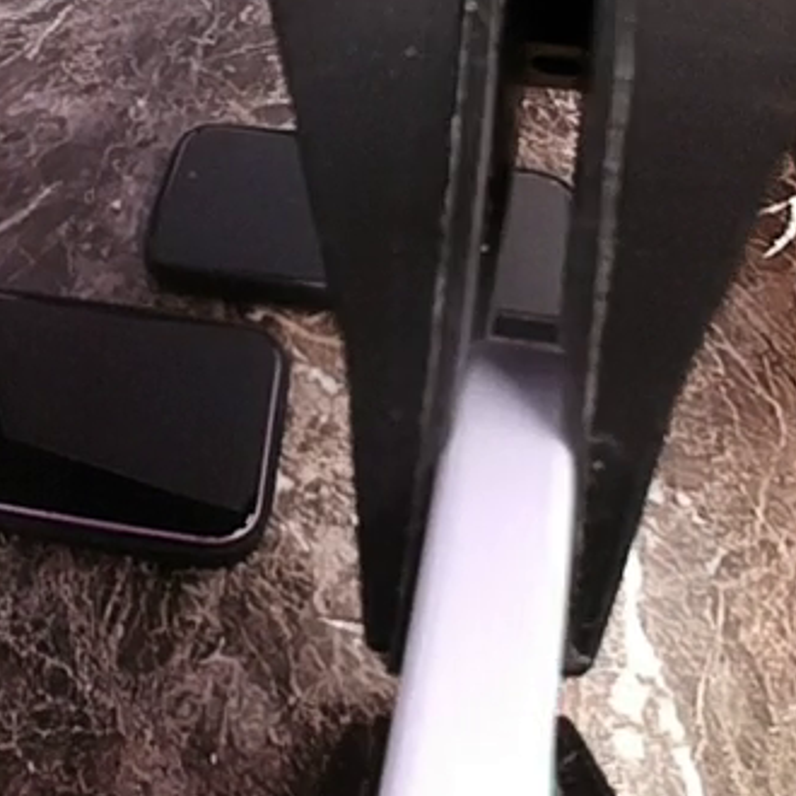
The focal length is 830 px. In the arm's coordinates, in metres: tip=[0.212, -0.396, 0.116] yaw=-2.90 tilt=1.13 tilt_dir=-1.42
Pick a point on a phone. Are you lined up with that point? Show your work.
Phone: pixel (100, 425)
Going straight down, the gripper lands at: (460, 753)
Gap right in the picture ≈ -0.081 m
Gap up in the picture ≈ 0.096 m
Picture right, in the arm's axes = (cos(yaw), sin(yaw)) = (cos(-2.90), sin(-2.90)) = (-0.971, -0.239)
Picture up, in the arm's axes = (-sin(yaw), cos(yaw)) = (0.239, -0.971)
Move = gap right * picture right + gap up * picture up = -0.081 * (-0.971, -0.239) + 0.096 * (0.239, -0.971) = (0.102, -0.074) m
Goal = tip + move = (0.212, -0.396) + (0.102, -0.074) = (0.314, -0.470) m
Distance to move = sqrt(0.102^2 + (-0.074)^2) = 0.126 m
Lined up (within 0.02 m)? 0.126 >= 0.02, so no
